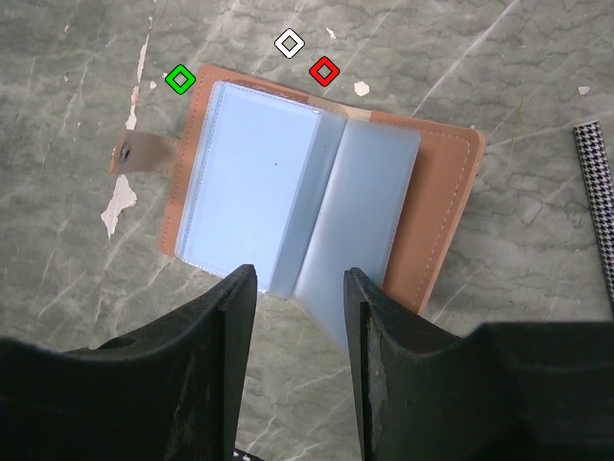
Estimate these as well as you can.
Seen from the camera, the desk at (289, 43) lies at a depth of 184 millimetres.
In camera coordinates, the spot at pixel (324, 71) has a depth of 183 millimetres.
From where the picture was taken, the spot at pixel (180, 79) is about 198 millimetres away.
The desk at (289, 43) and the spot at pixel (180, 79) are 61 millimetres apart.
